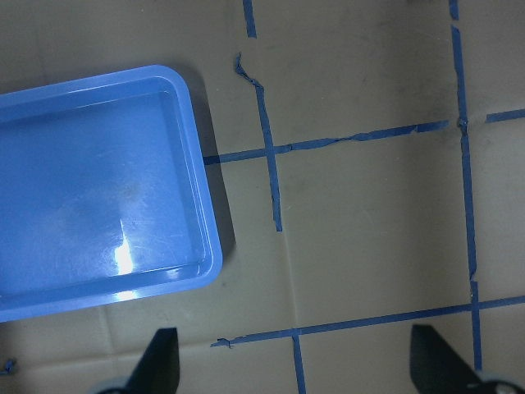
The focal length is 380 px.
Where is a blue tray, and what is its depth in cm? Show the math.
Pixel: (108, 221)
Opposite edges: (74, 81), (113, 301)
Size in the image = √((113 − 74)² + (301 − 81)²) = 223 px
Physical size ≈ 26.3 cm
Depth = focal length × physical size / size in the image = 380 × 26.3 / 223 = 44.8 cm
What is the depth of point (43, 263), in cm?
48.6
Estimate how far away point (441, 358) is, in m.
0.120
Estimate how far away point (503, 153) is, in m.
0.465
